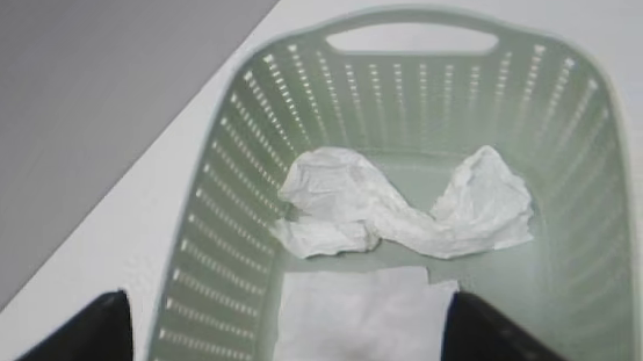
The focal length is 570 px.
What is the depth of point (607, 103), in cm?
20.1
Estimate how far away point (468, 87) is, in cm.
24.3
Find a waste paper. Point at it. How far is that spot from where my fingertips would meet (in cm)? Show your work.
Where the fingertips would meet: pixel (285, 338), depth ≈ 12.0 cm
Waste paper: pixel (388, 213), depth ≈ 29.0 cm
Ahead = object depth - fingertip depth = 29.0 - 12.0 = 17.0 cm
Right of the fingertips ≈ 5.5 cm
Down from the fingertips ≈ -1.8 cm
Straight-line distance = sqrt(ahead^2 + right^2 + down^2) = sqrt(17.0^2 + 5.5^2 + (-1.8)^2) = 18.0 cm
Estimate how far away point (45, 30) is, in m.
0.286
